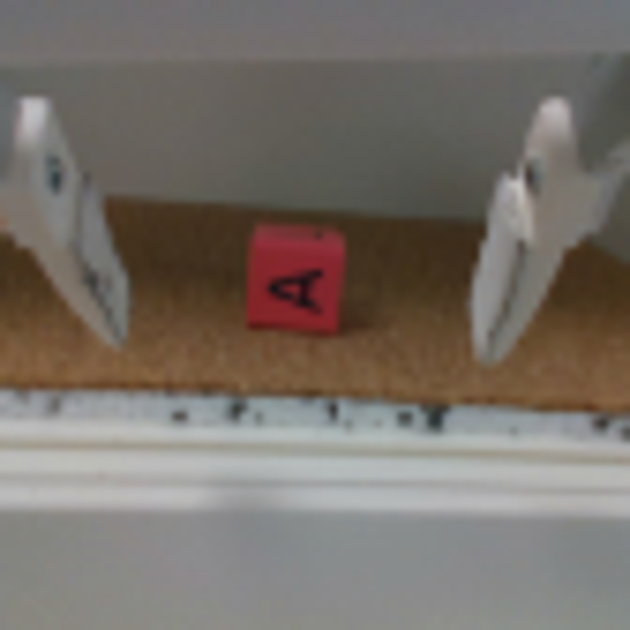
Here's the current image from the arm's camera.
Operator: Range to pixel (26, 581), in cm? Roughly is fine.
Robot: I'd estimate 18 centimetres.
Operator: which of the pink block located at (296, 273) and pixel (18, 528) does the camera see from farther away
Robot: The pink block located at (296, 273) is more distant.
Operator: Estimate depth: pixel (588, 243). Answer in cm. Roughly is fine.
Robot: It's about 52 centimetres away.
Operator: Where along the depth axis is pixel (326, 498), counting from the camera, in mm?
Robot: 223 millimetres, roughly.
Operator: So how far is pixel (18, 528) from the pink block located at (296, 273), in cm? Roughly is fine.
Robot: Around 14 centimetres, point to point.
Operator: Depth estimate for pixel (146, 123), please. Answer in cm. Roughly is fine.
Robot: Roughly 55 centimetres.
